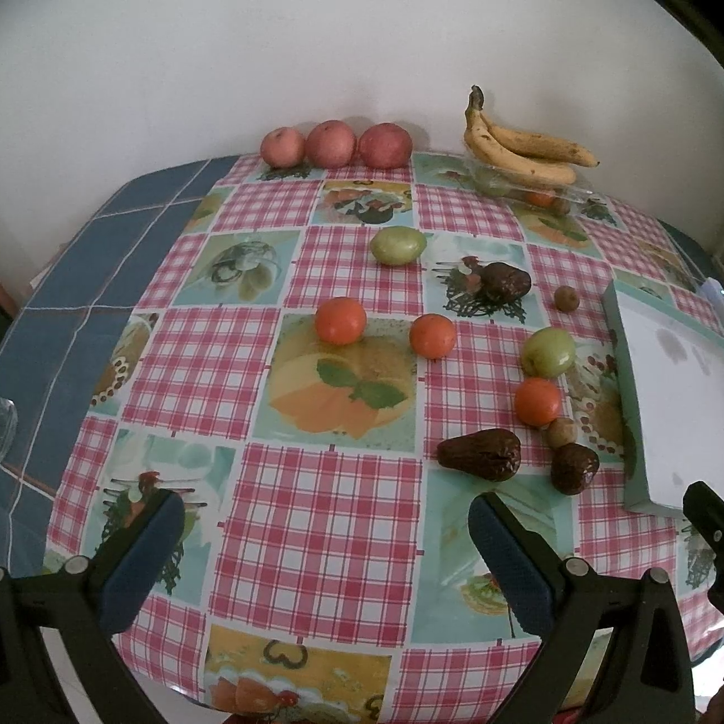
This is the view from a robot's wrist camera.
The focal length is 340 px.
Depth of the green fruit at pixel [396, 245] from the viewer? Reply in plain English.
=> The camera's distance to the green fruit at pixel [396, 245] comes out to 286 millimetres.
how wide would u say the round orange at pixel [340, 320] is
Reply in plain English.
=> A grasp on the round orange at pixel [340, 320] requires a jaw opening of about 39 millimetres.
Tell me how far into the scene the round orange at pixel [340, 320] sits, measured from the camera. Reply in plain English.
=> Judging by eye, the round orange at pixel [340, 320] is 252 millimetres from the camera.
